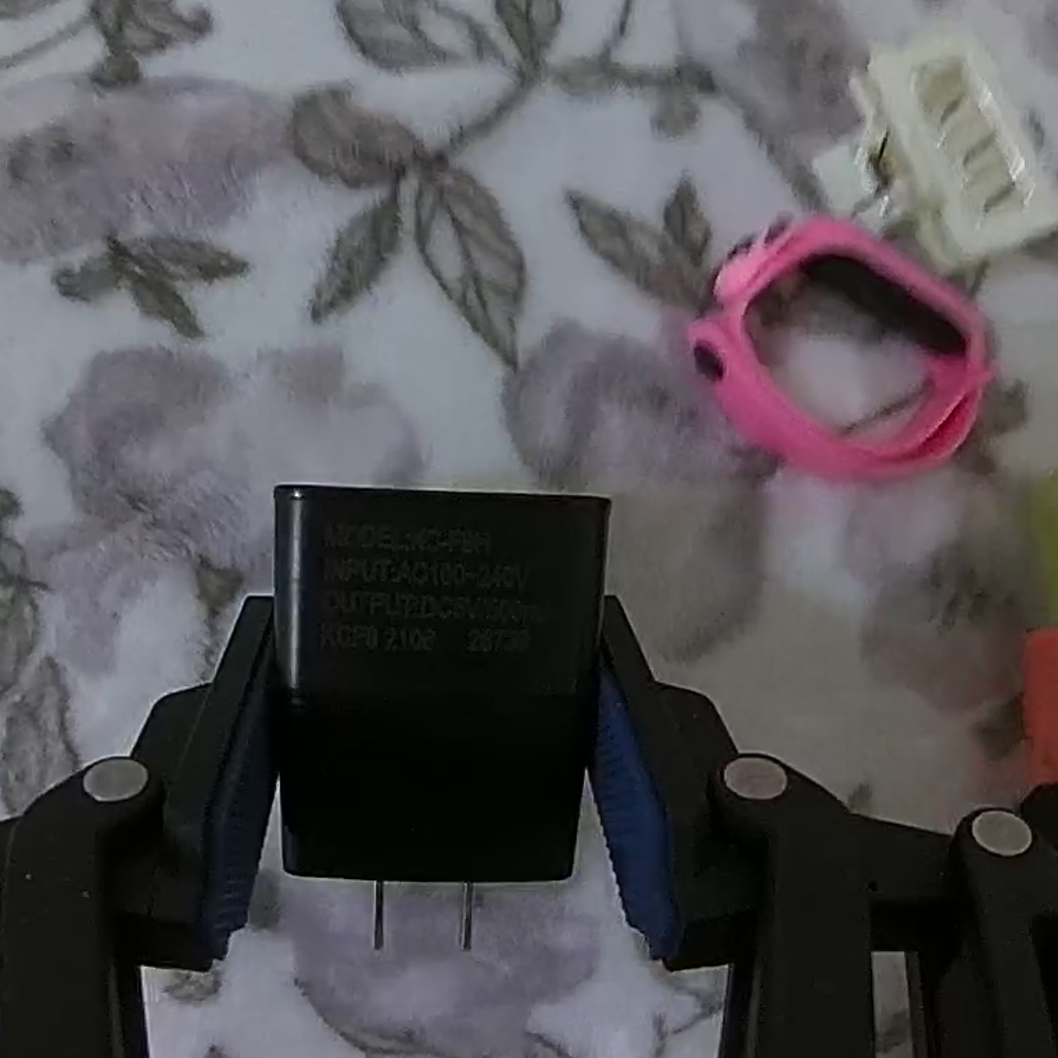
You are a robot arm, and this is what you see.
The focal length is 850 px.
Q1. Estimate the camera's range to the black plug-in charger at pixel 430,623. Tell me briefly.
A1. Looks like 0.098 m.

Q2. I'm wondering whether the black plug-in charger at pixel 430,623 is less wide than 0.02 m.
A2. no

